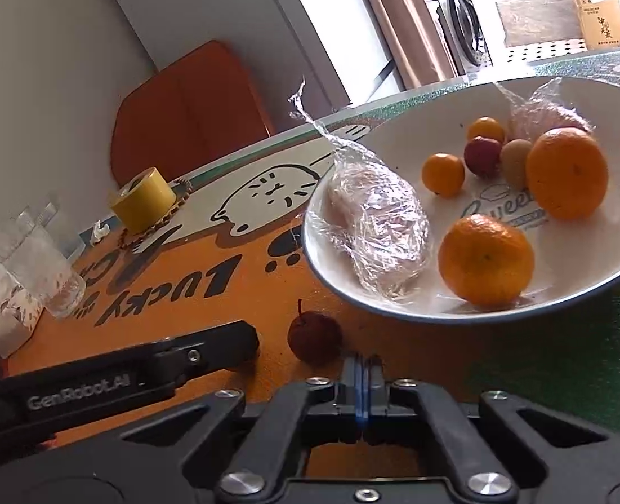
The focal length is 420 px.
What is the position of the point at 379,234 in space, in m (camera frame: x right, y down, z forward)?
(0.032, -0.008, 0.194)

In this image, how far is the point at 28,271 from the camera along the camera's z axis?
1.289ft

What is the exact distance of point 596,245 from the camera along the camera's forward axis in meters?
0.155

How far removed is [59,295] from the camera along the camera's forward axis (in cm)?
42.3

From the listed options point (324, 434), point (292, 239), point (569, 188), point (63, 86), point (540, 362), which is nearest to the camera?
point (324, 434)

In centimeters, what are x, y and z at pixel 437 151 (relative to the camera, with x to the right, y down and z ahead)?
(8.5, -6.8, 26.8)

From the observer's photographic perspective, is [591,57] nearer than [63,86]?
Yes

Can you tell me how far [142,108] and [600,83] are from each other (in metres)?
1.071

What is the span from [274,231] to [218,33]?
0.832 m

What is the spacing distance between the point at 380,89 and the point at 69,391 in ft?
3.619

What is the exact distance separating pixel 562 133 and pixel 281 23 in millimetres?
858

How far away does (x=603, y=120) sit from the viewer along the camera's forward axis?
18.4 cm

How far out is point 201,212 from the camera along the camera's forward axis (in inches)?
17.04

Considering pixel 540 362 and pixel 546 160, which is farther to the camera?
pixel 546 160

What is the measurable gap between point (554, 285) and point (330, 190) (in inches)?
5.29

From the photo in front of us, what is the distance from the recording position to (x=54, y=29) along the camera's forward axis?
33.66 inches

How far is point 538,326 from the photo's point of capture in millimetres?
153

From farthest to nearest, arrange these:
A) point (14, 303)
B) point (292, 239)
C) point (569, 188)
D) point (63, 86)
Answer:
point (63, 86) → point (14, 303) → point (292, 239) → point (569, 188)

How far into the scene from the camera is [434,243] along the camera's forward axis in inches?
8.42

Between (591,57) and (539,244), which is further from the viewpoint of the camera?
(591,57)

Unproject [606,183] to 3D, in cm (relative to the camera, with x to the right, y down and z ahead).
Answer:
(13.3, -3.3, 15.5)

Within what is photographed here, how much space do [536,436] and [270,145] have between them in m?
0.471

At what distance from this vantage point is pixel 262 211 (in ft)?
1.181
